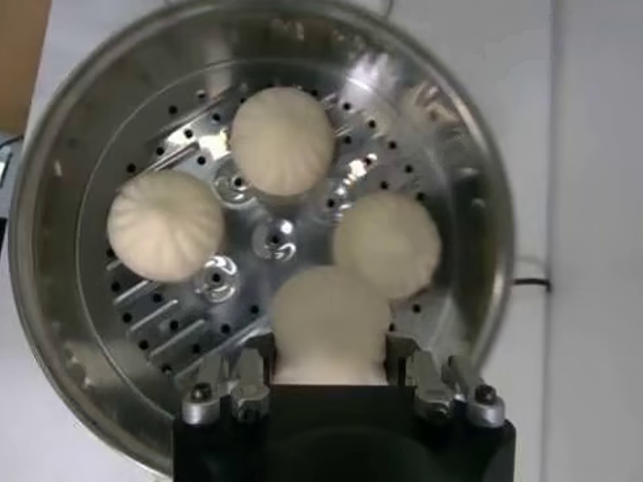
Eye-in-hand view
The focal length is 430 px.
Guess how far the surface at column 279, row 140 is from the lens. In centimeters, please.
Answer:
28.6
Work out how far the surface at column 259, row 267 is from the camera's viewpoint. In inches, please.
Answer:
12.5
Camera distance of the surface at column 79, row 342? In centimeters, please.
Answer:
27.4
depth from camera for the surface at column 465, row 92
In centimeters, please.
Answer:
27.4
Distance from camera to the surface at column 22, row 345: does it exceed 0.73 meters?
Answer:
no
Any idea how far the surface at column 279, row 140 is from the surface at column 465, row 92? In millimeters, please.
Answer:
123
